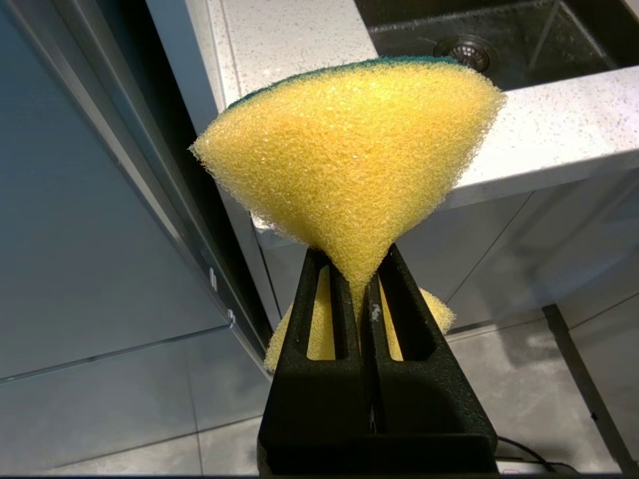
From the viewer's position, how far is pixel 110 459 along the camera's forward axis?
1022 millimetres

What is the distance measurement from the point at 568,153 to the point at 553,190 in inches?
2.61

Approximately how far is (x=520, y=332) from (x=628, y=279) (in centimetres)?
37.6

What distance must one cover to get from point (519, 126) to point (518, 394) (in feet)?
2.797

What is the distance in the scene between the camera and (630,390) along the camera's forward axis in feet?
2.888

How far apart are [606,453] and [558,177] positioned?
905 mm

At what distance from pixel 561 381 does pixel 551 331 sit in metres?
0.125

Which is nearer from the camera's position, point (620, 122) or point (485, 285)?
point (620, 122)

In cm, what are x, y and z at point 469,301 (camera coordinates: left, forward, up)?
(-28.4, 81.1, -11.7)

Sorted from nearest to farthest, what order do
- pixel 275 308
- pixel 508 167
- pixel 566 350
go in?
pixel 508 167 < pixel 275 308 < pixel 566 350

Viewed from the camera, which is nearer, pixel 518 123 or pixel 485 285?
pixel 518 123

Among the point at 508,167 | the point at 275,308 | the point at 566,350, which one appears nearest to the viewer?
the point at 508,167

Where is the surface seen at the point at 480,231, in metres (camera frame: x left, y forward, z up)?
(-0.198, 0.531, 0.010)

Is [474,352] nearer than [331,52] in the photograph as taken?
No

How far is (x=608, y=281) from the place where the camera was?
0.839 m

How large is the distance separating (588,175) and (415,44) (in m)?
0.500

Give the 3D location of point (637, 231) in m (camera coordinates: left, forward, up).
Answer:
(-0.485, 0.653, 0.012)

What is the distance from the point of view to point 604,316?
2.885 ft

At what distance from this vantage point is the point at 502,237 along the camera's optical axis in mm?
562

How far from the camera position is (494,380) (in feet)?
3.509

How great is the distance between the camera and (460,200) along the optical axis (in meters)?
0.414

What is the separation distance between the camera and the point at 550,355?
1.091 metres

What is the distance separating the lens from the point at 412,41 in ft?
2.689
